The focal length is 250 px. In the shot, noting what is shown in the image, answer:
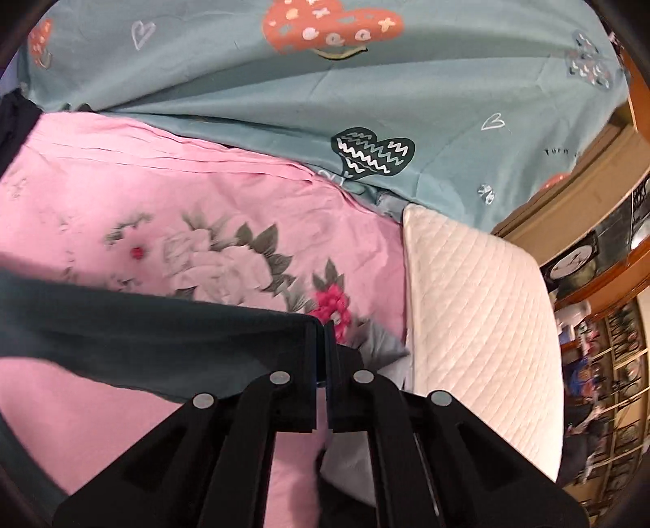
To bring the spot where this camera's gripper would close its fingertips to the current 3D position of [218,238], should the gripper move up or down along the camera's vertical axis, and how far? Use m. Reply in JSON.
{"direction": "up", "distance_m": 0.065}

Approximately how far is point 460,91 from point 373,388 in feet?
1.22

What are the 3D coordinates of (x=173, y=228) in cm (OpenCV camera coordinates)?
(-16.4, -4.0, 24.2)

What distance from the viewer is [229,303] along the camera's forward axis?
0.24m

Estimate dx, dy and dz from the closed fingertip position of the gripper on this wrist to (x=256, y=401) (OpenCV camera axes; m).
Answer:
(-0.021, 0.005, -0.063)

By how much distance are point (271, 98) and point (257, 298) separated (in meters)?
0.25

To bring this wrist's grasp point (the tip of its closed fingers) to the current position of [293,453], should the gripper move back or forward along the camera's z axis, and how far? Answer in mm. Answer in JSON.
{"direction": "forward", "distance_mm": 73}

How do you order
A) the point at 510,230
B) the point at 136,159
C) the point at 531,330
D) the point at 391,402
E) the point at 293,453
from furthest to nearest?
1. the point at 510,230
2. the point at 531,330
3. the point at 136,159
4. the point at 293,453
5. the point at 391,402

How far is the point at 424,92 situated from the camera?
0.26m

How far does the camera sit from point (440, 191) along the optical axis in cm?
40.2

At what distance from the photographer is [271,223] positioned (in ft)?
0.98

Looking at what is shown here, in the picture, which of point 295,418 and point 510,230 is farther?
point 510,230

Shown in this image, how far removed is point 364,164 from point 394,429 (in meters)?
0.36

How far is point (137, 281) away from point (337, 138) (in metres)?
0.32

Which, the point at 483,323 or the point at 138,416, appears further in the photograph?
the point at 483,323

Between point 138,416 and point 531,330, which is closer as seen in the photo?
point 138,416

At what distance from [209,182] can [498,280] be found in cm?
43.7

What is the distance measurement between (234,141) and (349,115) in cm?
16.2

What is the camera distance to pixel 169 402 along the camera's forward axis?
0.17 m

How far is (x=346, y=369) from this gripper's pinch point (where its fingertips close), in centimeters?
4.1

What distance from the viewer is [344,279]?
318 mm

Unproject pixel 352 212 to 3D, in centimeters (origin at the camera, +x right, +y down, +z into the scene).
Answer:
(4.4, -7.7, 36.1)

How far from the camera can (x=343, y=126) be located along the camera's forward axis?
318mm

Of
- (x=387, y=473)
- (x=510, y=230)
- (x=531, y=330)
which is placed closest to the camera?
(x=387, y=473)

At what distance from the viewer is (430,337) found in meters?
0.31

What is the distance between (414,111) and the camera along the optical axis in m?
0.29

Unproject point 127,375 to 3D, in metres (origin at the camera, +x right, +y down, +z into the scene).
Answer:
(-0.176, 0.100, 0.160)
